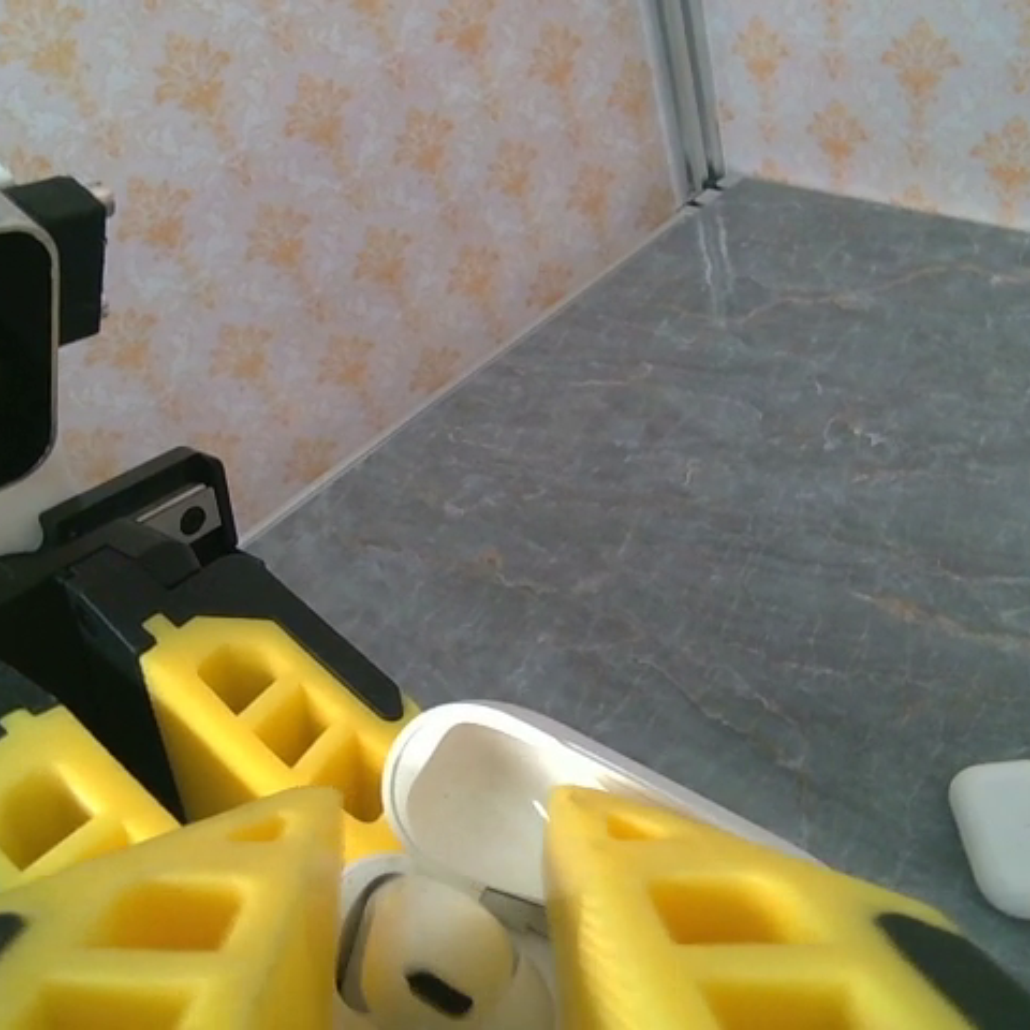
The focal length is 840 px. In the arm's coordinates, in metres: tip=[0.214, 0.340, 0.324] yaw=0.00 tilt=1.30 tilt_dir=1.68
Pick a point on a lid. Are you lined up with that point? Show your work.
Lid: pixel (475, 767)
Where the gripper would land if it went straight down: (456, 835)
Error right in the image ≈ 0.003 m
Error up in the image ≈ 0.008 m
Image right, in the arm's axes = (cos(yaw), sin(yaw)) = (cos(0.00), sin(0.00)) = (1.000, 0.000)
Image up, in the arm's axes = (-sin(yaw), cos(yaw)) = (0.000, 1.000)
Move = error right × image right + error up × image up = 0.003 × (1.000, 0.000) + 0.008 × (0.000, 1.000) = (0.003, 0.008) m
Target = tip + move = (0.214, 0.340) + (0.003, 0.008) = (0.217, 0.348) m
Distance to move = √(0.003² + 0.008²) = 0.009 m
Lined up (within 0.02 m)? 0.009 < 0.02, so yes
